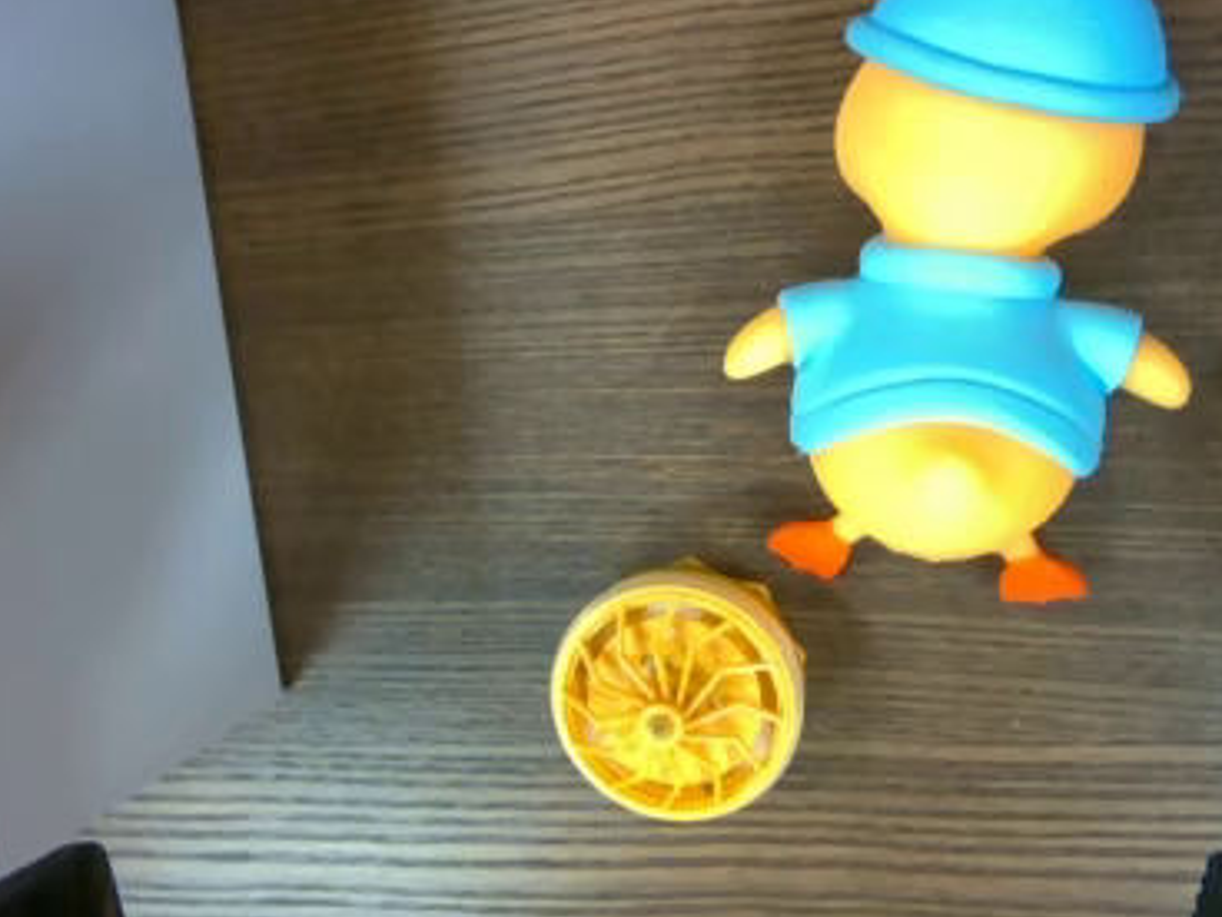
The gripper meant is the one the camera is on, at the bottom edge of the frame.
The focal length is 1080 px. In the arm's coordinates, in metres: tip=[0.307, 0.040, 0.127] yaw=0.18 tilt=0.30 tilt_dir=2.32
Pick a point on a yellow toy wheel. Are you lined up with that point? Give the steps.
Yellow toy wheel: pixel (679, 686)
Where the gripper would land: (773, 556)
Offset right in the picture ≈ -0.016 m
Offset up in the picture ≈ -0.023 m
Picture right, in the arm's axes = (cos(yaw), sin(yaw)) = (cos(0.18), sin(0.18)) = (0.984, 0.179)
Picture up, in the arm's axes = (-sin(yaw), cos(yaw)) = (-0.179, 0.984)
Move = offset right × picture right + offset up × picture up = -0.016 × (0.984, 0.179) + (-0.023) × (-0.179, 0.984) = (-0.012, -0.025) m
Goal = tip + move = (0.307, 0.040) + (-0.012, -0.025) = (0.295, 0.015) m
Distance to move = √((-0.012)² + (-0.025)²) = 0.028 m
Lined up (within 0.02 m)? 0.028 ≥ 0.02, so no
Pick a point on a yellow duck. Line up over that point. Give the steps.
Yellow duck: pixel (958, 370)
Where the gripper would land: (773, 556)
Offset right in the picture ≈ 0.032 m
Offset up in the picture ≈ 0.041 m
Picture right, in the arm's axes = (cos(yaw), sin(yaw)) = (cos(0.18), sin(0.18)) = (0.984, 0.179)
Picture up, in the arm's axes = (-sin(yaw), cos(yaw)) = (-0.179, 0.984)
Move = offset right × picture right + offset up × picture up = 0.032 × (0.984, 0.179) + 0.041 × (-0.179, 0.984) = (0.024, 0.046) m
Goal = tip + move = (0.307, 0.040) + (0.024, 0.046) = (0.331, 0.086) m
Distance to move = √(0.024² + 0.046²) = 0.052 m
Lined up already (within 0.02 m)? 0.052 ≥ 0.02, so no
